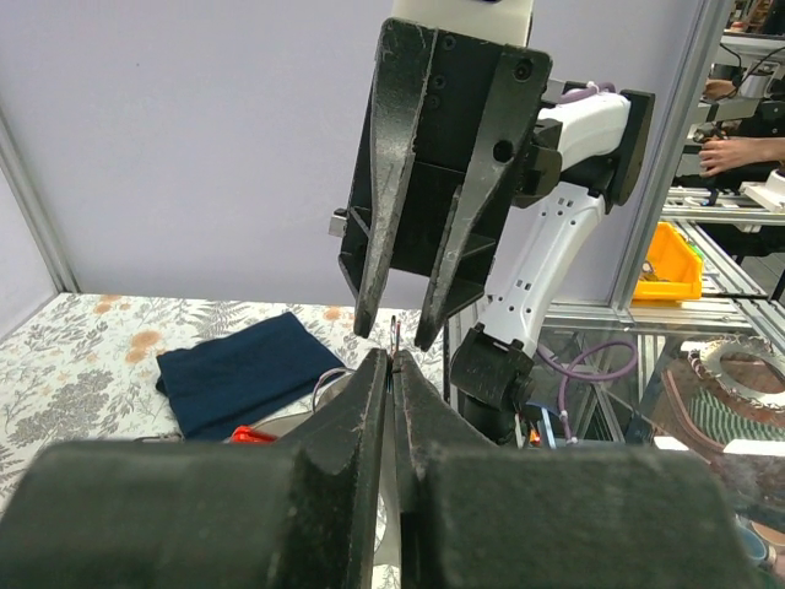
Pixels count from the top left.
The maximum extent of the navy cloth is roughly 214 mm.
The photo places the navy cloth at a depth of 645 mm.
